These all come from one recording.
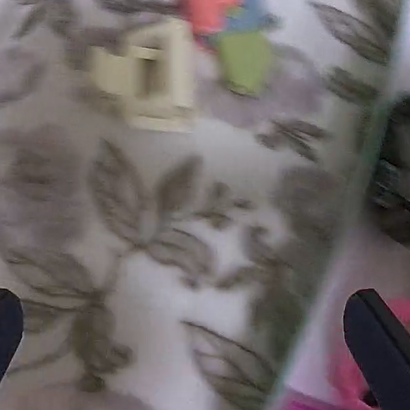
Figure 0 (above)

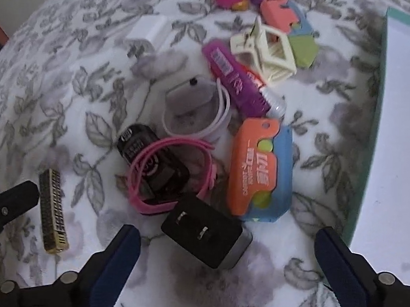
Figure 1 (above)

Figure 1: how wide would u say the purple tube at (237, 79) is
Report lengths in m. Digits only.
0.019
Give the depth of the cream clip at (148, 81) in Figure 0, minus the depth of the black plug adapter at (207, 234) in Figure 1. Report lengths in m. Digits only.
0.078
